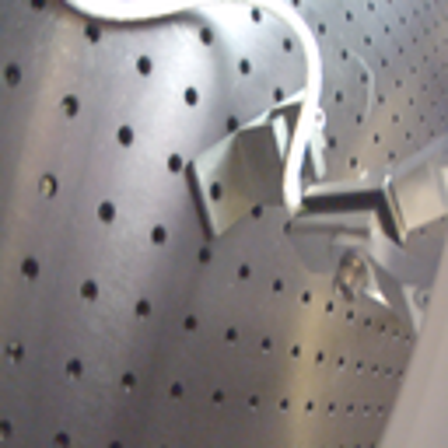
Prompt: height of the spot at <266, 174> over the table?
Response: 17 mm

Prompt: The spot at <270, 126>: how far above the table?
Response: 26 mm

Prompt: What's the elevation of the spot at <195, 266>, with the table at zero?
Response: 0 mm

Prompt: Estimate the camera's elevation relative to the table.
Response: 143 mm

